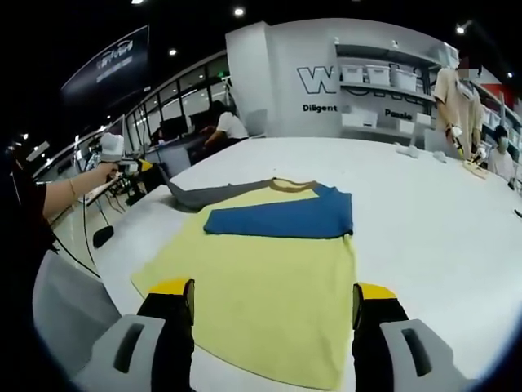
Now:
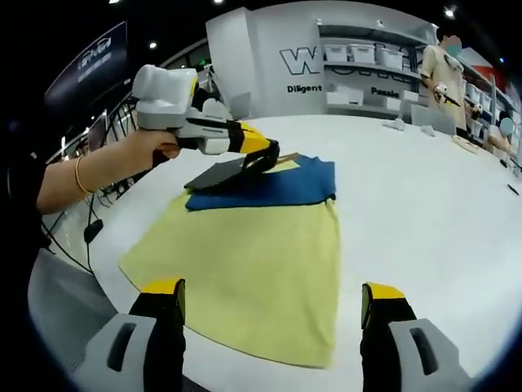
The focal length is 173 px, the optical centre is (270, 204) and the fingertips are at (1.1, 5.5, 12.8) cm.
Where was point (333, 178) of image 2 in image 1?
[351, 211]
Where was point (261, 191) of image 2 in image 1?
[279, 221]
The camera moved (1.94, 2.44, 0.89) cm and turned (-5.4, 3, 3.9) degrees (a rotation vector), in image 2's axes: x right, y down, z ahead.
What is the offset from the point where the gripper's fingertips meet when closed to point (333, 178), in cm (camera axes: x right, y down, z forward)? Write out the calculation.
Same point in image 1: (351, 211)
Lens distortion: too large to triangulate
Estimated depth ~ 32.2 cm
Right of the camera ~ 12.5 cm
Down from the camera ~ -5.2 cm
Offset = (right, down, depth) - fingertips = (12.5, -5.2, 32.2) - (1.1, 5.5, 12.8) = (11.4, -10.7, 19.4) cm
Between the fingers? no
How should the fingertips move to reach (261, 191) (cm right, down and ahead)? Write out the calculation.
Same point in image 1: (279, 221)
Lens distortion: small
Corrected for the turn = (279, 221) rotated by (5.4, -3, -3.9) degrees = (270, 204)
Parallax in y = 204 - 191 = 13 px
Pixels from centre = 204 - 204 = 0 px
Depth = (focal length * move down - pixels from centre * move ahead) / parallax = (173 * 2.44 - 0 * 0.89) / 13 = (422.12 - 0) / 13 = 422.12 / 13 = 32.5 cm
Right of the camera = (x - centre x) * depth / focal length = (261 - 270) * 32.5 / 173 = -1.7 cm
Down from the camera = (y - centre y) * depth / focal length = (191 - 204) * 32.5 / 173 = -2.4 cm
Offset = (right, down, depth) - fingertips = (-1.7, -2.4, 32.5) - (1.1, 5.5, 12.8) = (-2.8, -7.9, 19.7) cm
Between the fingers? no
